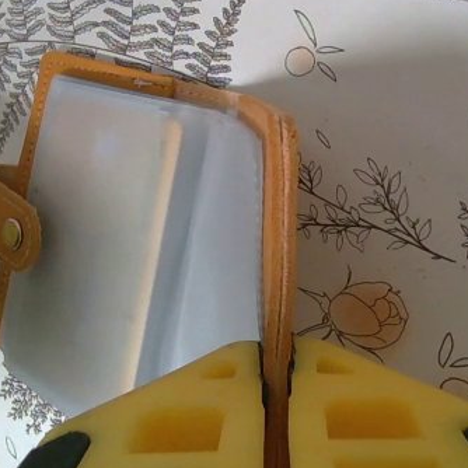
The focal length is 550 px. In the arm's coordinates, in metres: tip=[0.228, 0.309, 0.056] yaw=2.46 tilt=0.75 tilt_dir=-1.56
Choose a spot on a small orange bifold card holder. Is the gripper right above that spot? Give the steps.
Small orange bifold card holder: pixel (145, 244)
Spot straight below the gripper: (363, 326)
Error right in the picture ≈ -0.051 m
Error up in the picture ≈ 0.019 m
Picture right, in the arm's axes = (cos(yaw), sin(yaw)) = (cos(2.46), sin(2.46)) = (-0.777, 0.630)
Picture up, in the arm's axes = (-sin(yaw), cos(yaw)) = (-0.630, -0.777)
Move = error right × picture right + error up × picture up = -0.051 × (-0.777, 0.630) + 0.019 × (-0.630, -0.777) = (0.028, -0.047) m
Goal = tip + move = (0.228, 0.309) + (0.028, -0.047) = (0.256, 0.262) m
Length of the move = √(0.028² + (-0.047)²) = 0.055 m
Lined up (within 0.02 m)? 0.055 ≥ 0.02, so no
